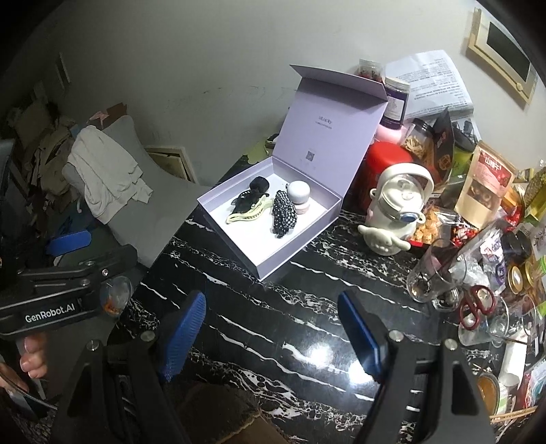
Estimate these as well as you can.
[request] Any idea how far the white winged kettle-shaped jar near (392, 218) is from the surface at (264, 394)? (Unit: centimetres) Use a full sentence.
[reply] The real-world distance between the white winged kettle-shaped jar near (392, 218) and the surface at (264, 394) is approximately 35.1 cm.
[request] Report the depth value at the white winged kettle-shaped jar near (392, 218). (Unit: centimetres) Use a full sentence.
[reply] The white winged kettle-shaped jar near (392, 218) appears at a camera distance of 29.9 cm.
[request] For this photo, is the surface at (414, 251) or the surface at (264, 394) closer to the camera? Use a full sentence.
[reply] Between the surface at (414, 251) and the surface at (264, 394), the one closer to the camera is the surface at (264, 394).
[request] Need depth of the surface at (379, 104) from the camera. (Unit: centimetres) Use a full sentence.
[reply] From where the picture was taken, the surface at (379, 104) is about 30.3 cm away.
[request] Need depth of the surface at (347, 143) from the camera. (Unit: centimetres) Tell me briefly.
[reply] The depth of the surface at (347, 143) is 37.2 cm.
[request] For this image, determine the depth of the surface at (415, 264). (Unit: centimetres) Use a full sentence.
[reply] The surface at (415, 264) lies at roughly 37.1 cm from the camera.
